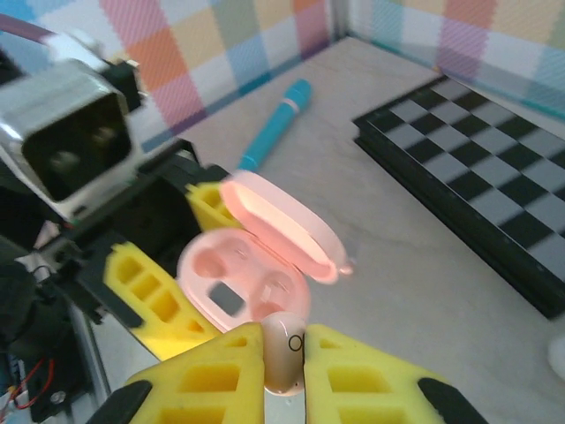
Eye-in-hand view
If I'm looking through this camera, how far away is pixel (92, 14), in millimeters? Number only.
Answer:
537
Work out how far pixel (475, 155) is from the camera's viewpoint. In millimeters, please. Number only.
Answer:
449
Who's closer to the camera, pixel (109, 105) or pixel (440, 28)?
Answer:
pixel (109, 105)
